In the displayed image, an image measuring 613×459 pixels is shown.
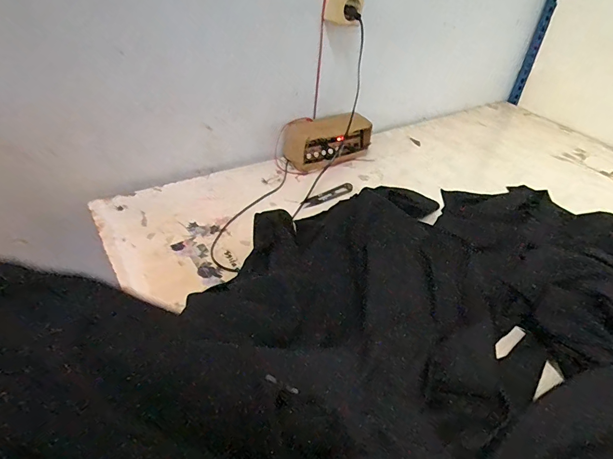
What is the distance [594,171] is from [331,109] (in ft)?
2.135

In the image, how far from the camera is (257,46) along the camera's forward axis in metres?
0.675

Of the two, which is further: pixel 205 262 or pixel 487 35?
pixel 487 35

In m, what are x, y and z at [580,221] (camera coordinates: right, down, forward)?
(0.459, -0.014, 0.608)

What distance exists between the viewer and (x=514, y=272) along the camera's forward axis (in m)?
0.495

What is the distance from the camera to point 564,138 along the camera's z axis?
3.242ft

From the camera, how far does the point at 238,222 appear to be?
653 mm

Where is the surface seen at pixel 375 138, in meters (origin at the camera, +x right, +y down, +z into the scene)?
(0.164, -0.215, 0.892)

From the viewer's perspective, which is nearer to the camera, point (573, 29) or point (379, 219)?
point (379, 219)

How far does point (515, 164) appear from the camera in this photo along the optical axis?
883mm

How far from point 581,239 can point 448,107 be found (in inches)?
24.81

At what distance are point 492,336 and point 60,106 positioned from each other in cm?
57.2

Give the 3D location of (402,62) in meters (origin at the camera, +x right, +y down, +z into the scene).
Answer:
(0.228, -0.395, 0.890)

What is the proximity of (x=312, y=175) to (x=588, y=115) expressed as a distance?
2.739 feet

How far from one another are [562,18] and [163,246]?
1138mm

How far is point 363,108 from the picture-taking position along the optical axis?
0.901 metres

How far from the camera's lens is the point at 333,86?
2.581 ft

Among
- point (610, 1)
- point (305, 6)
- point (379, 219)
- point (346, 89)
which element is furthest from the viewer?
point (610, 1)

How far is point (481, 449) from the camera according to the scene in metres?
0.347

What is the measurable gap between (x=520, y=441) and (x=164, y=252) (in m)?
0.513

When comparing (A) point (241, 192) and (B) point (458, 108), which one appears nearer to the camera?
(A) point (241, 192)

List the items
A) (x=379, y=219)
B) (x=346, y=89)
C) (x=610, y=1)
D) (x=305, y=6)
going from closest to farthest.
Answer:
(x=379, y=219) → (x=305, y=6) → (x=346, y=89) → (x=610, y=1)

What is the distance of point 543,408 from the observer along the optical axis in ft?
1.270
